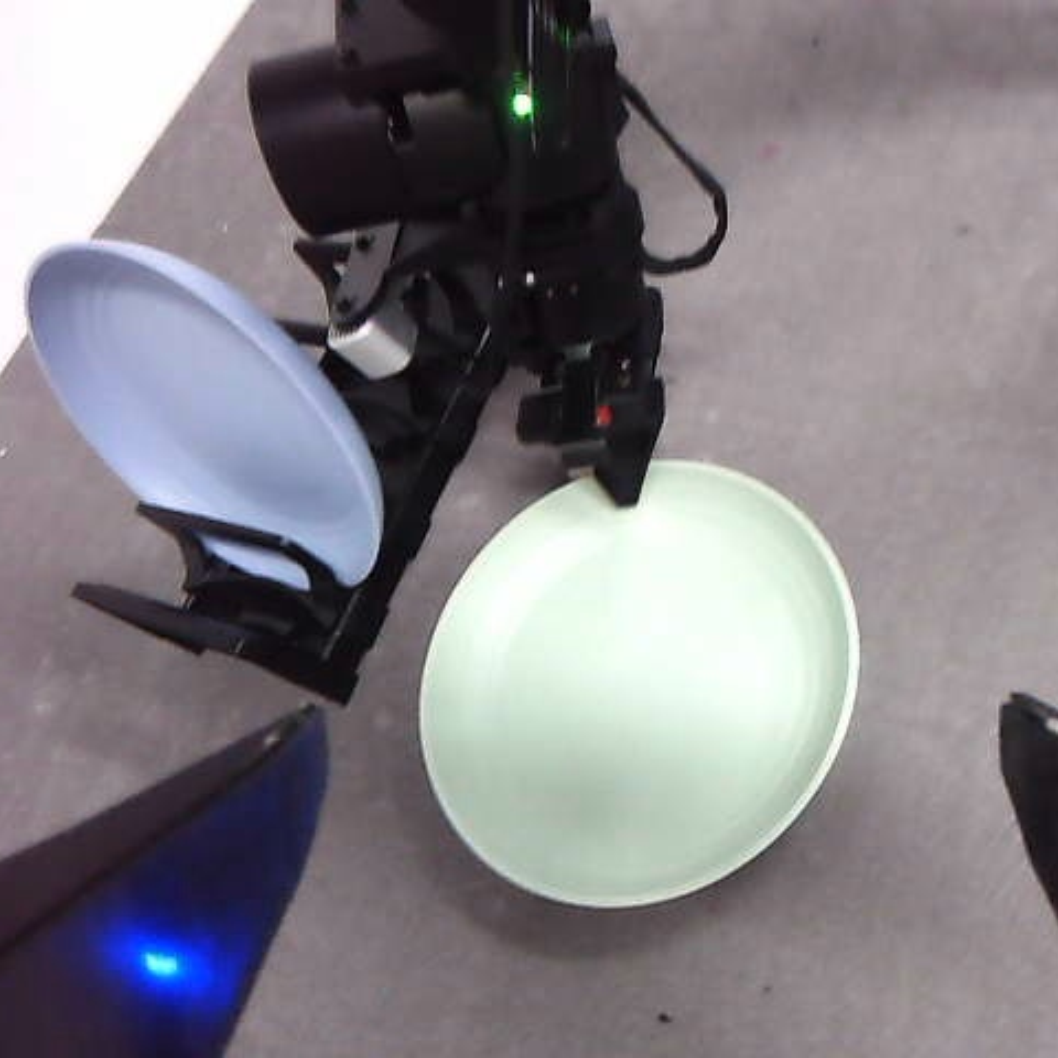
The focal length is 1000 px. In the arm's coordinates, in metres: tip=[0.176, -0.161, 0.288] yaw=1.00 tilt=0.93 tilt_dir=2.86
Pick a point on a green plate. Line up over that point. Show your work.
Green plate: pixel (640, 686)
Spot straight below the gripper: (953, 967)
Offset right in the image ≈ -0.119 m
Offset up in the image ≈ 0.119 m
Image right, in the arm's axes = (cos(yaw), sin(yaw)) = (cos(1.00), sin(1.00)) = (0.540, 0.841)
Image up, in the arm's axes = (-sin(yaw), cos(yaw)) = (-0.841, 0.540)
Move = offset right * image right + offset up * image up = -0.119 * (0.540, 0.841) + 0.119 * (-0.841, 0.540) = (-0.164, -0.036) m
Target = tip + move = (0.176, -0.161) + (-0.164, -0.036) = (0.012, -0.197) m
Length of the move = sqrt((-0.164)^2 + (-0.036)^2) = 0.168 m
Lined up already (within 0.02 m)? 0.168 >= 0.02, so no
